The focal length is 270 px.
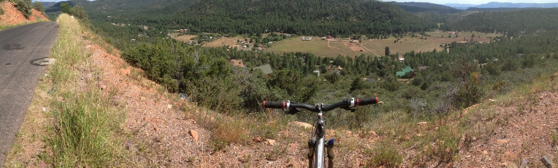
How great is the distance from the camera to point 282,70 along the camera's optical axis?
54.3 ft

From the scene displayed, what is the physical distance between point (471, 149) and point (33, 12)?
39136 millimetres

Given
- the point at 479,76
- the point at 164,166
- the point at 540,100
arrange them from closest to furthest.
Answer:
the point at 164,166
the point at 540,100
the point at 479,76

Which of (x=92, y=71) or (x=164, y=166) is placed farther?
(x=92, y=71)

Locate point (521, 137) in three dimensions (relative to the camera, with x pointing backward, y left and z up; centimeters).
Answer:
(-387, -350, -77)

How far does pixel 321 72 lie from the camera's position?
60375 millimetres

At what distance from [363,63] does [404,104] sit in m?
52.6

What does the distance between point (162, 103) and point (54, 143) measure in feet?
7.49

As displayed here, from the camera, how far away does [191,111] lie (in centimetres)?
504

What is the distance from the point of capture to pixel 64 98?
171 inches

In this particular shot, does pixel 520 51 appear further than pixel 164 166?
Yes

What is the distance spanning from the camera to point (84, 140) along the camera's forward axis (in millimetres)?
2973

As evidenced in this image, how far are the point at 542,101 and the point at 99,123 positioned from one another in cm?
731

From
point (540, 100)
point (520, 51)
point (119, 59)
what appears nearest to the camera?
point (540, 100)

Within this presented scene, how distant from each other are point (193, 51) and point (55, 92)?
5720 millimetres

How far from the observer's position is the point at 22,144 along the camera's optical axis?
3.00m

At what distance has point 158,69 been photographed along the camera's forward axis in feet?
24.7

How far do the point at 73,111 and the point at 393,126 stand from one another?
499 cm

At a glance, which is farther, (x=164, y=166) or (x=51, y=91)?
(x=51, y=91)

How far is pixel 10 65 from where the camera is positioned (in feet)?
20.8

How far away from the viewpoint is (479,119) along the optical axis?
4703 mm

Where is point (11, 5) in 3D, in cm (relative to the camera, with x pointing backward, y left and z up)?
(-2369, 2360, 687)

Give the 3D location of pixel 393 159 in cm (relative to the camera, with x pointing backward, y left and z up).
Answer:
(-370, -157, -104)
